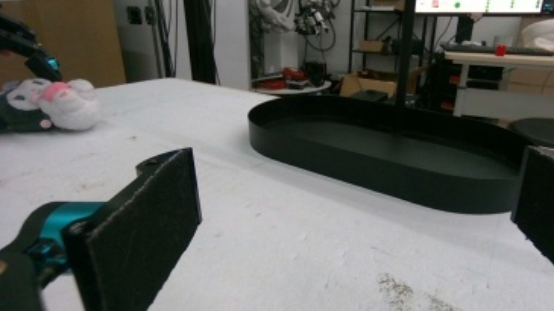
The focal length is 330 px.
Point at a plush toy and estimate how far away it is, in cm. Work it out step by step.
Position in the image: (41, 105)
Opposite edges: (49, 82), (49, 128)
Apparent size = 128 - 82 = 46 px
Physical size: about 5.2 cm
Depth = focal length * physical size / apparent size = 330 * 5.2 / 46 = 37.3 cm
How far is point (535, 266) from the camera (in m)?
0.192
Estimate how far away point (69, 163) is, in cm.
30.7
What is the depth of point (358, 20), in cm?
337.3
